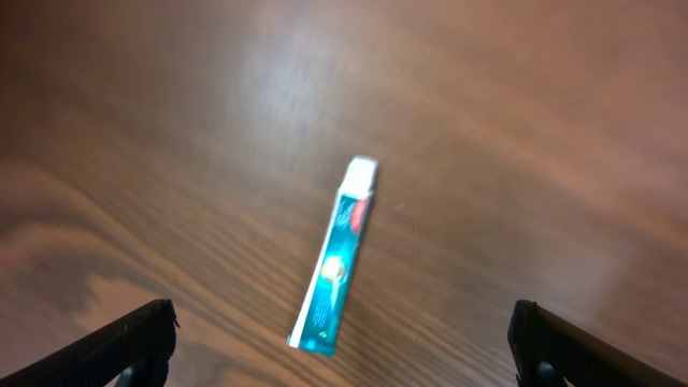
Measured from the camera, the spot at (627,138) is 22.8 centimetres away.
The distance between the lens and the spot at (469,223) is 24.2 centimetres.
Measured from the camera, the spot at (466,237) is 24.3 centimetres away.
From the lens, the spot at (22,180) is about 27.1 centimetres away.
